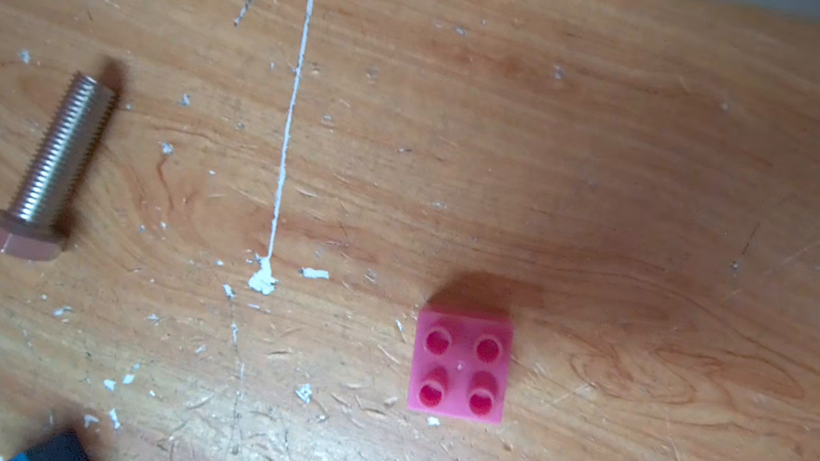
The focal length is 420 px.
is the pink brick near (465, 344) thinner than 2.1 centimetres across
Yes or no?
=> No
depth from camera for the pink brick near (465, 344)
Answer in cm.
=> 13.9 centimetres
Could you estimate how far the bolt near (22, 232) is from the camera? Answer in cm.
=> 14.8 centimetres
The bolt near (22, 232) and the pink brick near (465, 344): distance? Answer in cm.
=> 16.0 centimetres
